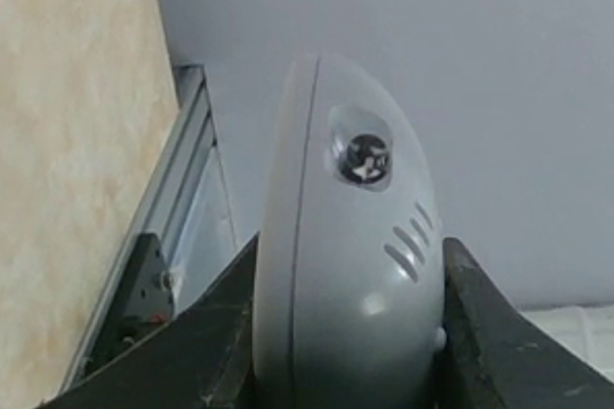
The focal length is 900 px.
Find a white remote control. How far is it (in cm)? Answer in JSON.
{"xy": [350, 267], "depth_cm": 9.4}
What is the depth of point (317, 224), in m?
0.096
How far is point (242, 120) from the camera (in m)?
0.783
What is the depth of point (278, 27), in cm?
73.4
